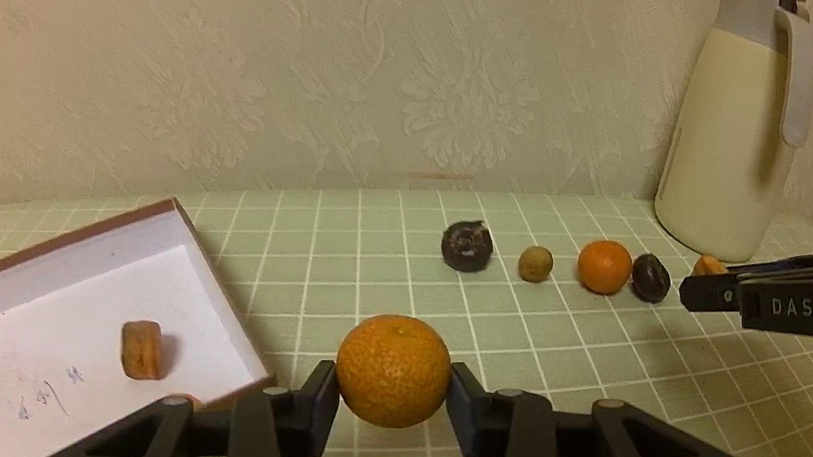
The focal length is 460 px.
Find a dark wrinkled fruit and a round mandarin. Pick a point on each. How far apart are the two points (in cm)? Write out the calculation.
Dark wrinkled fruit: pixel (467, 246), depth ~ 34.3 cm
Round mandarin: pixel (394, 371), depth ~ 13.4 cm
Offset in the image plane ~ 6.9 cm
Depth offset = 34.3 - 13.4 = 20.9 cm
Total distance = sqrt(offset in the image plane**2 + depth offset**2) = sqrt(6.9**2 + 20.9**2) = 22.0 cm
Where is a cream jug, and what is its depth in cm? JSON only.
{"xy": [731, 133], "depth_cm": 32.0}
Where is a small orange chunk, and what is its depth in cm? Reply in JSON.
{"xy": [141, 351], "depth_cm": 23.4}
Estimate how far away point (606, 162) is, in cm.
46.7
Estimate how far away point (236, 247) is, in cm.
36.4
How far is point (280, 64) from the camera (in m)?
0.392
